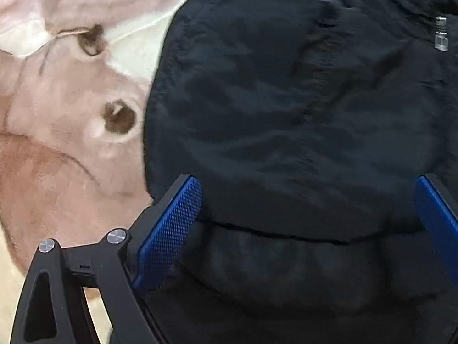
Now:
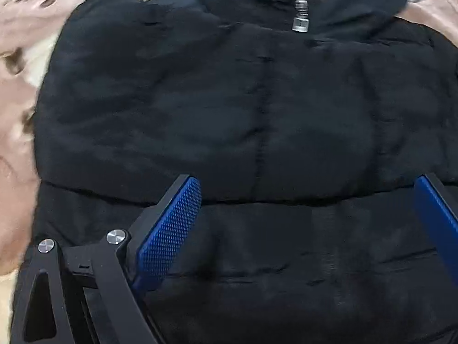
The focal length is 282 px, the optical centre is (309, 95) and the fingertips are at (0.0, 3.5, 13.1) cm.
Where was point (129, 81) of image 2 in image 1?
[301, 92]
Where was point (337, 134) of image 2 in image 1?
out of view
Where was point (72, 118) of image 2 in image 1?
[223, 134]
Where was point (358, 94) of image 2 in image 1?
out of view
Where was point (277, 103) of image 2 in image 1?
[456, 130]
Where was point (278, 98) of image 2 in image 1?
[457, 126]
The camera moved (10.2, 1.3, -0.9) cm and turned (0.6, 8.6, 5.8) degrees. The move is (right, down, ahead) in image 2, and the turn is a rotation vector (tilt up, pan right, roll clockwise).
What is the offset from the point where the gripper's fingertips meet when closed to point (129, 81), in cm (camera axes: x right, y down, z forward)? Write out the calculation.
Same point in image 1: (301, 92)
Lens distortion: too large to triangulate
Depth ≈ 17.8 cm
Right of the camera ≈ -13.3 cm
Down from the camera ≈ -1.1 cm
From the fingertips = (right, down, depth) − fingertips = (-13.3, -1.1, 17.8) − (0.0, 3.5, 13.1) = (-13.3, -4.6, 4.7) cm
Would closing now pinch that exact spot? no
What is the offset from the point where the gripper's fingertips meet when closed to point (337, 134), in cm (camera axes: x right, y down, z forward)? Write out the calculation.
Same point in image 1: out of view, so can't triangulate
Depth ≈ 20.9 cm
Right of the camera = (x − centre x) × depth / focal length = (337 − 309) × 20.9 / 282 = 2.1 cm
Down from the camera = (y − centre y) × depth / focal length = (134 − 95) × 20.9 / 282 = 2.9 cm
From the fingertips = (right, down, depth) − fingertips = (2.1, 2.9, 20.9) − (0.0, 3.5, 13.1) = (2.1, -0.6, 7.8) cm
Would closing now pinch that exact spot? no
